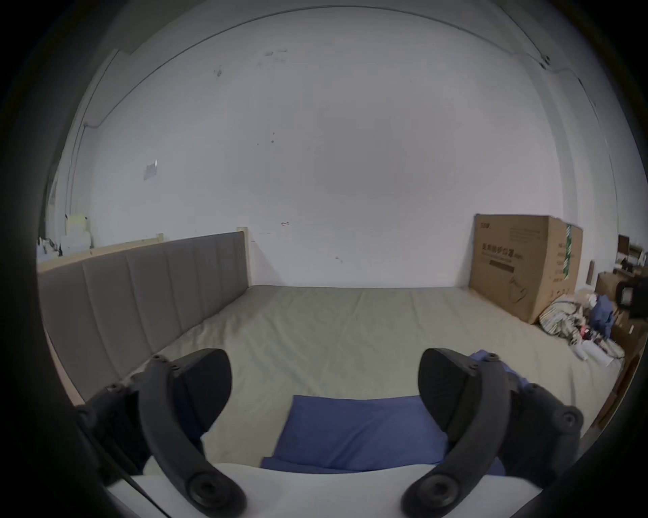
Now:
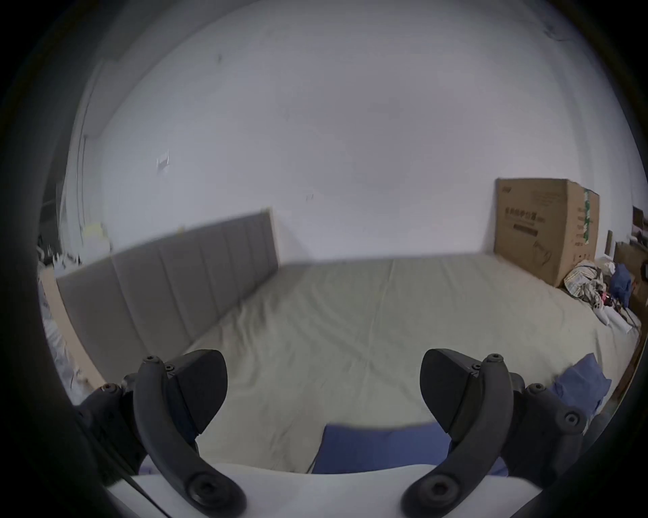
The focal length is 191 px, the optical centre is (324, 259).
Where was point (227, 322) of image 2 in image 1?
[188, 339]
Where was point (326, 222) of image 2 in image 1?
[299, 247]
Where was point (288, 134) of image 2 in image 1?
[272, 155]
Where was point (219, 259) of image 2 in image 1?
[186, 274]
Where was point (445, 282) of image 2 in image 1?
[412, 317]
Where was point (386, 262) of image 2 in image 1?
[355, 293]
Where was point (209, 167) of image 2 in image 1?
[193, 178]
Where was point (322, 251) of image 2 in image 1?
[293, 276]
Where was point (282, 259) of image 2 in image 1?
[253, 280]
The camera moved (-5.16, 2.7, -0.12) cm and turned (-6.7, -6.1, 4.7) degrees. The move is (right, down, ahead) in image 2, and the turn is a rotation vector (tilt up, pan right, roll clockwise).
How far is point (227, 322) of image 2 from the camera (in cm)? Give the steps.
Same point in image 1: (188, 339)
Lens distortion: too large to triangulate
Depth by eye ~ 62.3 cm
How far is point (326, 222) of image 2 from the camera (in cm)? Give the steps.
Same point in image 1: (299, 247)
Lens distortion: small
Without the rotation = (299, 247) rotated by (6.7, 6.1, -4.7) degrees = (317, 226)
Disparity in x = 317 - 326 = -9 px, too small to triangulate
Depth by eye ~ 114.8 cm
